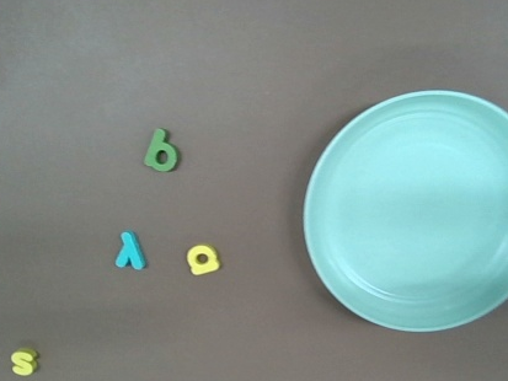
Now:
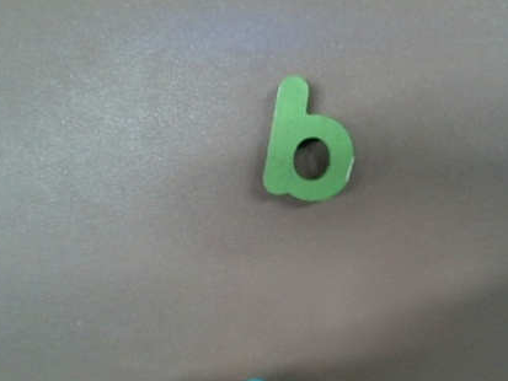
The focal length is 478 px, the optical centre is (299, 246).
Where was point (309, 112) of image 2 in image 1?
[165, 140]
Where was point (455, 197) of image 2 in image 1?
[211, 181]
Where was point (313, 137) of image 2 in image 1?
[163, 150]
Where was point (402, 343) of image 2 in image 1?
[185, 229]
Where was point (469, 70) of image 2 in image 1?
[222, 140]
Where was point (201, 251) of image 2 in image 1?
[119, 179]
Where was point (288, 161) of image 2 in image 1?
[153, 156]
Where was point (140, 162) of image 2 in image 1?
[104, 143]
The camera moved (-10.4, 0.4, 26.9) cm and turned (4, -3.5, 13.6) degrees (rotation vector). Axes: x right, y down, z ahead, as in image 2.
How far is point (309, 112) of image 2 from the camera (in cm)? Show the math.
Same point in image 1: (165, 140)
Lens distortion: small
Corrected for the turn = (165, 140) rotated by (-4, 3.5, -13.6) degrees = (180, 206)
Parallax in x = 180 - 309 = -129 px
Pixels from centre = 180 - 299 = -119 px
Depth = (focal length · move right - pixels from centre · move ahead) / parallax = (478 · (-10.4) - (-119) · 26.9) / (-129) = (-4971.2 - (-3201.1)) / (-129) = -1770.1 / (-129) = 13.7 cm
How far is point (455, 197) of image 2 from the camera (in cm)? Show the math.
Same point in image 1: (211, 181)
Lens distortion: small
Corrected for the turn = (211, 181) rotated by (-4, 3.5, -13.6) degrees = (232, 234)
Parallax in x = 232 - 455 = -223 px
Pixels from centre = 232 - 299 = -67 px
Depth = (focal length · move right - pixels from centre · move ahead) / parallax = (478 · (-10.4) - (-67) · 26.9) / (-223) = (-4971.2 - (-1802.3)) / (-223) = -3168.9 / (-223) = 14.2 cm
